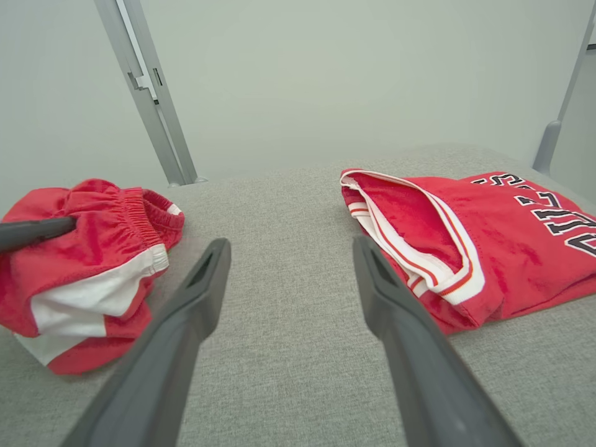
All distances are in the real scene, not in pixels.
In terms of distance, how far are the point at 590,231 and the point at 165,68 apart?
0.726 m

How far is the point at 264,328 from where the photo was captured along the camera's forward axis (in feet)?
0.777

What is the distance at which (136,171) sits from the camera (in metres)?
0.747

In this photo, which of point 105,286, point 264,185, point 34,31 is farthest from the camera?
point 34,31

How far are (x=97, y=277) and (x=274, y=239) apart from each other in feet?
0.546

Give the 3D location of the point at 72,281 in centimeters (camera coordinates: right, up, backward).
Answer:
(-14.3, -3.7, -18.4)

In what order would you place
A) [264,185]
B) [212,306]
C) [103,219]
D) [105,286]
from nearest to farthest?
1. [212,306]
2. [105,286]
3. [103,219]
4. [264,185]

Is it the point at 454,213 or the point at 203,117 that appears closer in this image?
the point at 454,213

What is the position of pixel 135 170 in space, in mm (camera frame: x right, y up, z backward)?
(-412, 134, -746)

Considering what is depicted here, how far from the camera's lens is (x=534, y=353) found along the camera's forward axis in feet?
0.691

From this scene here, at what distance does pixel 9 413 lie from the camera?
7.78 inches

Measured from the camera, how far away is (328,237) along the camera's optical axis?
31.6 cm

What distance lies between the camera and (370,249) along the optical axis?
100mm

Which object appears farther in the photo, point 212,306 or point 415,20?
point 415,20

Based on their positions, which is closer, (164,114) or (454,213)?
(454,213)

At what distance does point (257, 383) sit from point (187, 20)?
669 millimetres

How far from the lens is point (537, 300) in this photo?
0.233m

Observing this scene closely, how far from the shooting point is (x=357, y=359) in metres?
0.215

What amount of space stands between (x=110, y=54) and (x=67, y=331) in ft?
2.085

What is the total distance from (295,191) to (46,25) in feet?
2.035

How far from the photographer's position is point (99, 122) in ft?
2.192

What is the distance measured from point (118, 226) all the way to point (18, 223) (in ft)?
0.205

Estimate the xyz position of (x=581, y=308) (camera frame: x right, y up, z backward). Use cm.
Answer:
(21.2, -6.3, -23.5)
